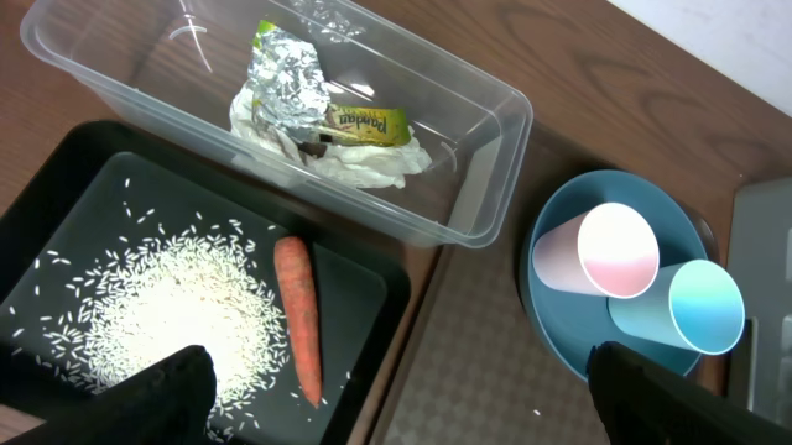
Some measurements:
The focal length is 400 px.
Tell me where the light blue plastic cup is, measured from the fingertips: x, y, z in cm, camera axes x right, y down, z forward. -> (26.0, 5.0, 26.3)
